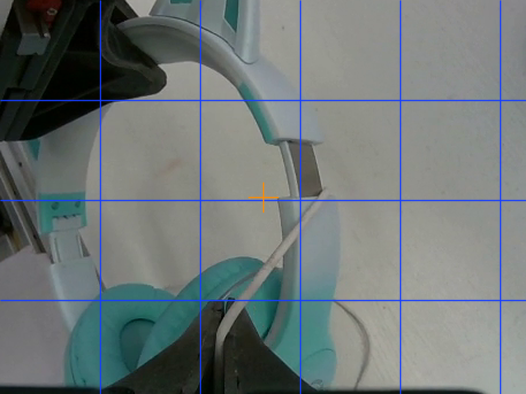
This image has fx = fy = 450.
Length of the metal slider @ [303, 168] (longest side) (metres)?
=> 0.019
